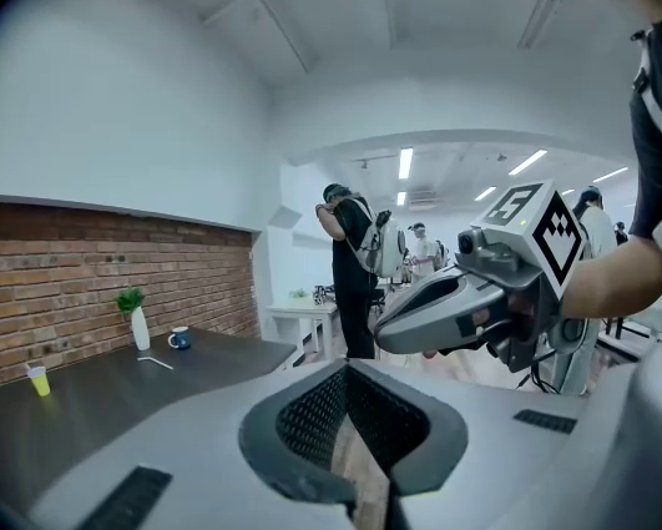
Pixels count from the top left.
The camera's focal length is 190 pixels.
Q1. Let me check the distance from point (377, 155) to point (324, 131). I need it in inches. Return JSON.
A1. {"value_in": 77.9}

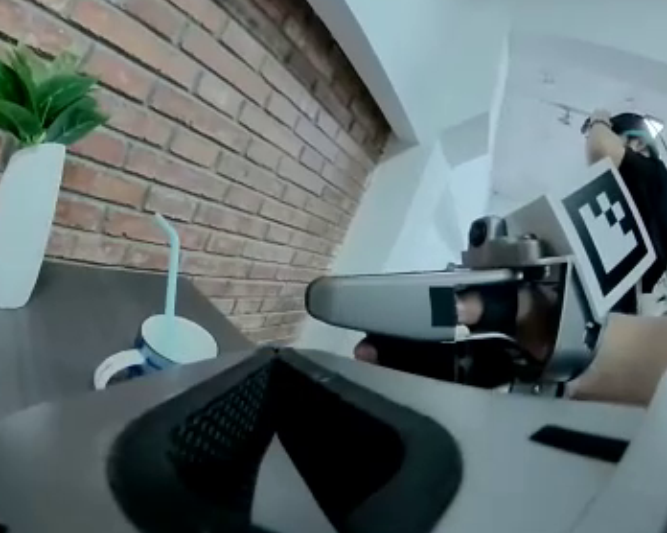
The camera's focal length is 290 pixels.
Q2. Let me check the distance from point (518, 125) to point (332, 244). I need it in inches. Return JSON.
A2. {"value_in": 129.4}

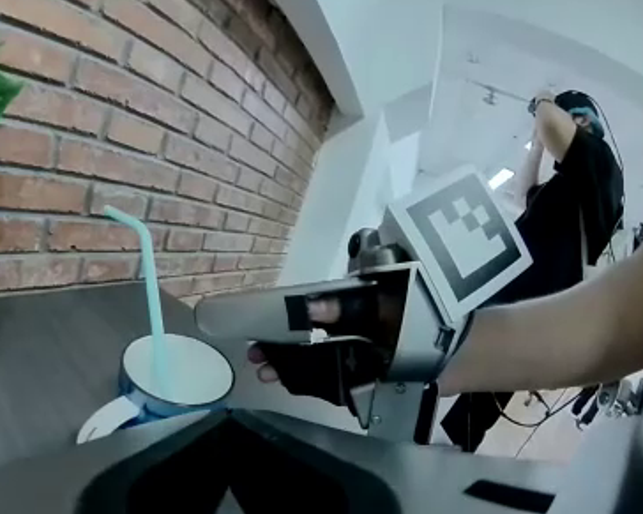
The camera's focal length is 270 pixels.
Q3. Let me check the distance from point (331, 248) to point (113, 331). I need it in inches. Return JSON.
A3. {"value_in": 34.2}

